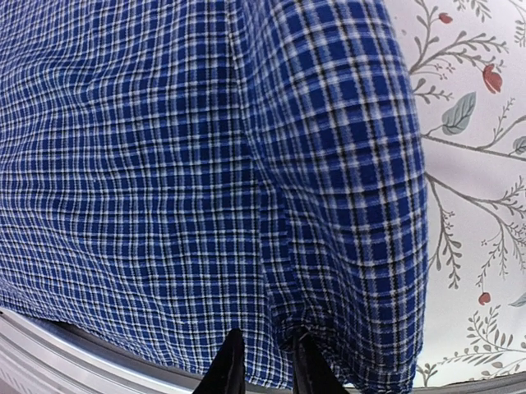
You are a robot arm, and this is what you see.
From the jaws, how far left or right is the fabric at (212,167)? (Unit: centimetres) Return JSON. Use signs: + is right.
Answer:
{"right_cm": -1.9}
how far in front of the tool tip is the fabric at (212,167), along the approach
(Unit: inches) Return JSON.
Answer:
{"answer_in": 1.1}
